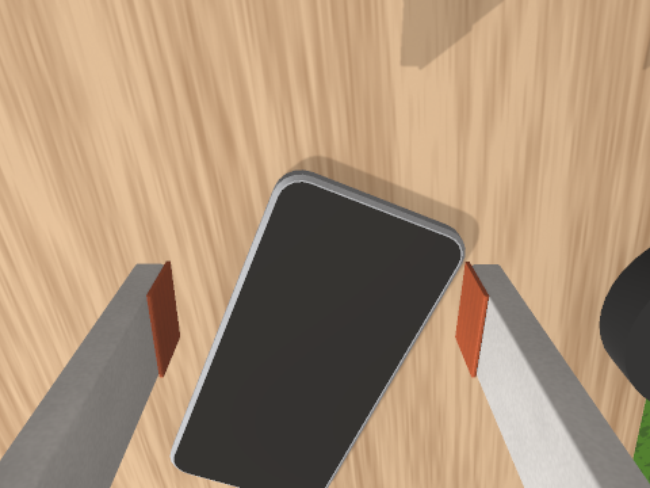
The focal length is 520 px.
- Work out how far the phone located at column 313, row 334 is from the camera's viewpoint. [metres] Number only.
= 0.198
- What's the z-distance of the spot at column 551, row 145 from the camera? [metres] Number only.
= 0.176
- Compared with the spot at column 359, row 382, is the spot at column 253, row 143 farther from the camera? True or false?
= false
